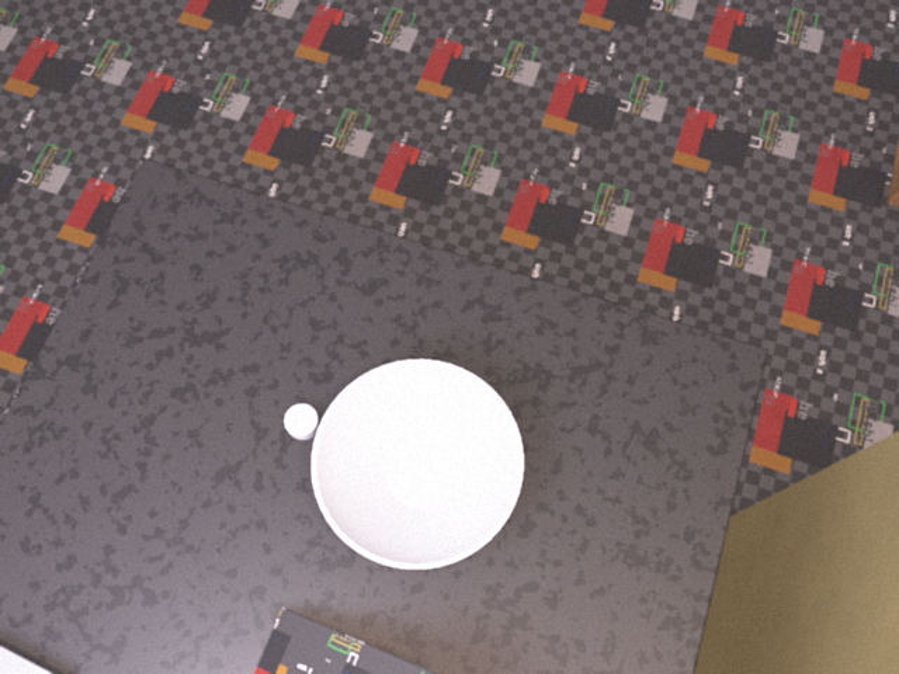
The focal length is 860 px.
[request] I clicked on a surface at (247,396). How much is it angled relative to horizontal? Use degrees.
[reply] 0
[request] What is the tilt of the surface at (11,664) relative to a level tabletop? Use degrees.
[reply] 0
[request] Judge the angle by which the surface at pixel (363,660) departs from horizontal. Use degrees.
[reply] 33
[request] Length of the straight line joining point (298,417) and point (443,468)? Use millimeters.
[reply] 128
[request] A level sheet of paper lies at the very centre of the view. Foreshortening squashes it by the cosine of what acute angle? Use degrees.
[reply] 20
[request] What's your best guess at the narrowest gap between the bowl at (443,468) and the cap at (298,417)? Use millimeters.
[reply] 35
